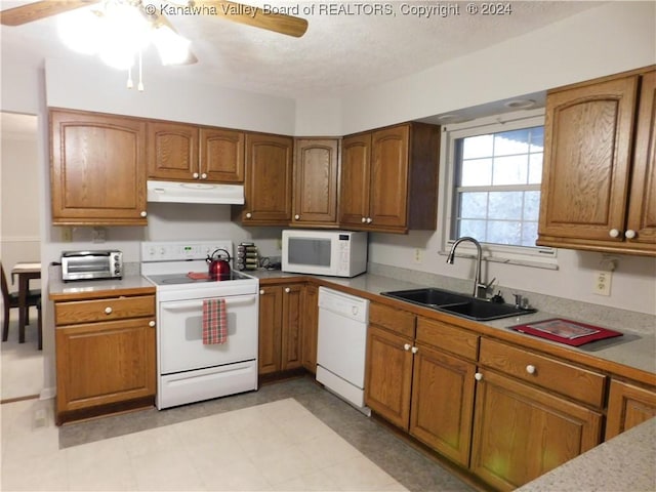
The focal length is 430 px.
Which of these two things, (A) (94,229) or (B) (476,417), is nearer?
(B) (476,417)

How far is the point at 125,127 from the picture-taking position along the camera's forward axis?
2.97 meters

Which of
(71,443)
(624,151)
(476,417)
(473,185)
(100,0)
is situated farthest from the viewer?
(473,185)

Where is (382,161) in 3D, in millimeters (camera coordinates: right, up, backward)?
(406, 625, -3152)

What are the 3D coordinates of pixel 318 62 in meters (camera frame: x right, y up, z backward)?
(-0.06, 1.17, -2.70)

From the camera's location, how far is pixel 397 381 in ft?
8.59

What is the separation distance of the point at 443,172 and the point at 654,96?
145 cm

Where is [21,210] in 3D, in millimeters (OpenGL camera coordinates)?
(-4195, 483, -5824)

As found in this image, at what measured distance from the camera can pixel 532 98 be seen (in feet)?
7.58

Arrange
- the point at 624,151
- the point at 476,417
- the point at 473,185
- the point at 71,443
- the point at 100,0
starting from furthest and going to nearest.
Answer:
the point at 473,185 → the point at 71,443 → the point at 476,417 → the point at 624,151 → the point at 100,0

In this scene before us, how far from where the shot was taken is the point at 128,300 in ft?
9.16

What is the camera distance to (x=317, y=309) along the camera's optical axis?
3.36 m

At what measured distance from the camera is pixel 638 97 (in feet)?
5.82

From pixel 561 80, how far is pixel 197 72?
2.27m

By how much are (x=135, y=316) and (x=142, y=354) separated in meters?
0.27

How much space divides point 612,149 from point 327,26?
57.2 inches

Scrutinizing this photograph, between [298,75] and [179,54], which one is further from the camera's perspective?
[298,75]

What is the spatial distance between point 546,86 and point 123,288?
2.74 metres

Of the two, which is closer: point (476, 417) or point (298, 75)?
point (476, 417)

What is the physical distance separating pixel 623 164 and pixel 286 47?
5.98 feet

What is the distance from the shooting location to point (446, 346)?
2.28 metres

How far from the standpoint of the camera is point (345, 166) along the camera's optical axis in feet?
11.5

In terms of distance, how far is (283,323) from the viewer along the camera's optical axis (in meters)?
3.43
